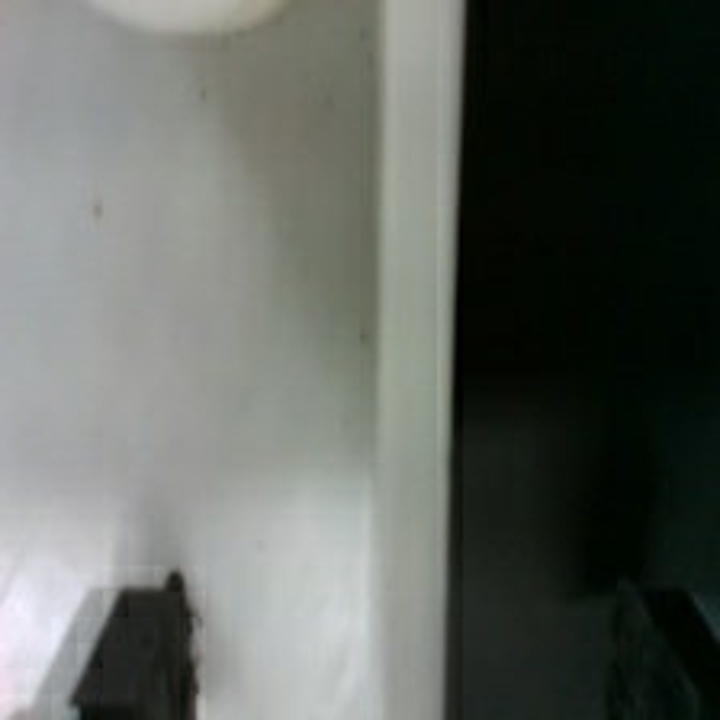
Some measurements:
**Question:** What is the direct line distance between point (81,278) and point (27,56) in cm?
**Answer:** I'd say 2.0cm.

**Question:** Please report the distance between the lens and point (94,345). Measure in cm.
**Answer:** That's 8.6cm.

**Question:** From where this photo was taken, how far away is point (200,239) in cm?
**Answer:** I'd estimate 8.4cm.

